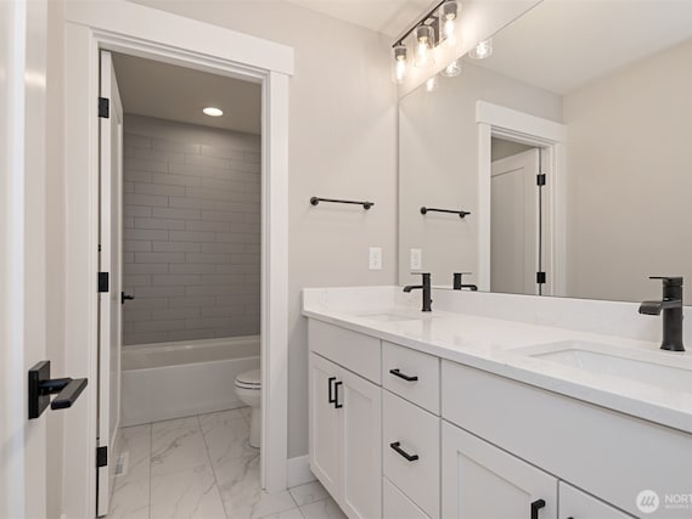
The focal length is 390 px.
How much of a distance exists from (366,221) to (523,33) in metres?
1.11

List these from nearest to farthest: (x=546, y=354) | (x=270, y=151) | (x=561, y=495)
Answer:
(x=561, y=495) → (x=546, y=354) → (x=270, y=151)

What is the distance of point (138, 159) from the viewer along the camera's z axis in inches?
137

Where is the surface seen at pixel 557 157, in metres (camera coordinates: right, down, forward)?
(0.80, -0.38, 1.42)

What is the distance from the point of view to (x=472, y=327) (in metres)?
1.40

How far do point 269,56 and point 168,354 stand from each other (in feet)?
8.67

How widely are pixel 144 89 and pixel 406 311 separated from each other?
256cm

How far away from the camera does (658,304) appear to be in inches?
36.0

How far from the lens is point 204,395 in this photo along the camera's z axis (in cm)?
293

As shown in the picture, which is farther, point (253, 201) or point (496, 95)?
point (253, 201)

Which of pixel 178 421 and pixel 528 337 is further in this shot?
pixel 178 421

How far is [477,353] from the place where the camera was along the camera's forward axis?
3.09ft

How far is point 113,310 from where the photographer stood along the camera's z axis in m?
1.97

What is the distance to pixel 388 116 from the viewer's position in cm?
222

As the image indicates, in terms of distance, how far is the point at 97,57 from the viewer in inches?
64.9

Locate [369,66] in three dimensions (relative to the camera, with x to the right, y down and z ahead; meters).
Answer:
(0.13, -1.09, 2.16)

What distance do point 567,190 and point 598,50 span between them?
472 millimetres

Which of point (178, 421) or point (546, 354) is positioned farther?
point (178, 421)

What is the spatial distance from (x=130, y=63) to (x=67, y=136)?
130 cm

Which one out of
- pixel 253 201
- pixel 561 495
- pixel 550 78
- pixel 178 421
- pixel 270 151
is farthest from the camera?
pixel 253 201

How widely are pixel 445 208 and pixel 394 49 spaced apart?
0.94 meters

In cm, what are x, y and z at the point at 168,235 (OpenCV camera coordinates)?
(-162, -22, 359)

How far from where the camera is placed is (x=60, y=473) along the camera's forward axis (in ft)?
5.01
